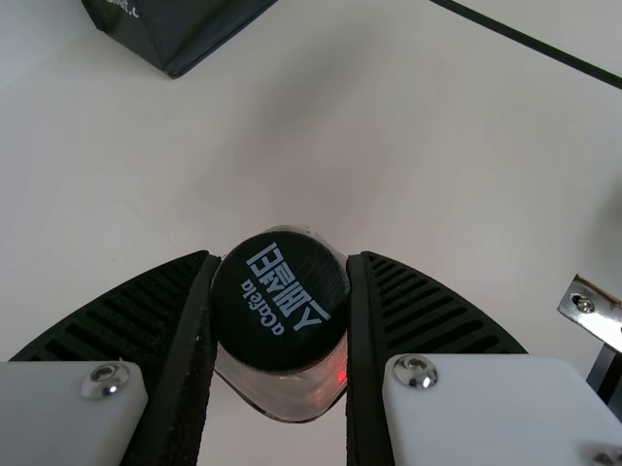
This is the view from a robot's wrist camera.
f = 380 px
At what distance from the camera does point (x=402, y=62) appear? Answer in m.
0.410 meters
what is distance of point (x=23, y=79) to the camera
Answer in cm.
40.6 centimeters
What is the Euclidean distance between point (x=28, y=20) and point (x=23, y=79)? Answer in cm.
5.9 centimeters
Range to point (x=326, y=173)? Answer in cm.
35.4 centimeters
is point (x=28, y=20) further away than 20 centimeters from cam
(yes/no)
Yes
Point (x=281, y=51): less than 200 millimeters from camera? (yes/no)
No
